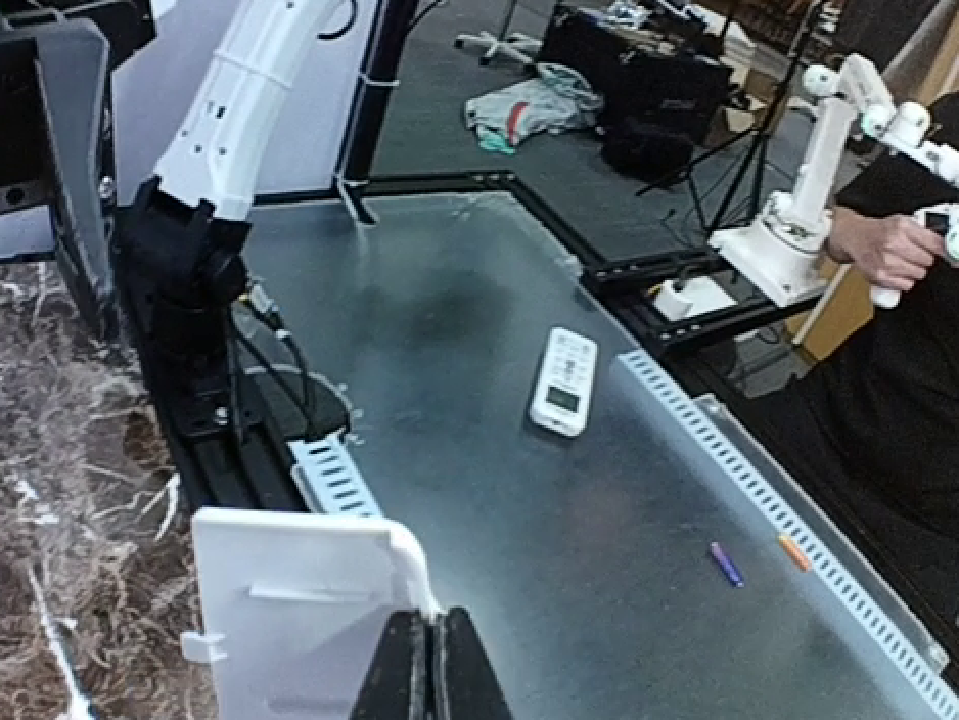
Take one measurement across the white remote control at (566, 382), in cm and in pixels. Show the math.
Actual span ≈ 5.0 cm
Edges: (540, 375), (592, 389)
Span in pixels = √((592 − 540)² + (389 − 375)²) = 54 px
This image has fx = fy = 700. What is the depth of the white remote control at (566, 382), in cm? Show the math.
Distance = focal length × actual span ÷ span in pixels = 700 × 5.0 ÷ 54 = 64.8 cm
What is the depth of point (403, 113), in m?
3.07
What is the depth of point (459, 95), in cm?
343.9
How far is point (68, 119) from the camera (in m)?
0.16
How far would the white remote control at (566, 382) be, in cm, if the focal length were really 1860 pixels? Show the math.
Distance = focal length × actual span ÷ span in pixels = 1860 × 5.0 ÷ 54 = 172.2 cm
